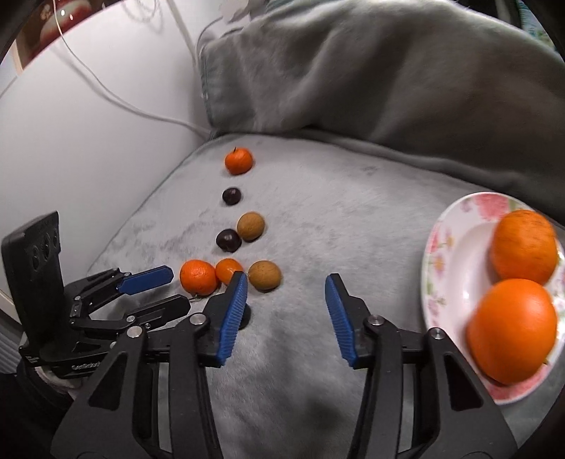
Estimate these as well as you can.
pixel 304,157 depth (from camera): 0.282 meters.
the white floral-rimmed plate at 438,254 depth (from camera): 0.129 meters.
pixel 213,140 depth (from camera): 0.389 meters.
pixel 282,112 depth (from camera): 0.285 meters.
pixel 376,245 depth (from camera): 0.177 meters.
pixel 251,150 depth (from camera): 0.335 meters.
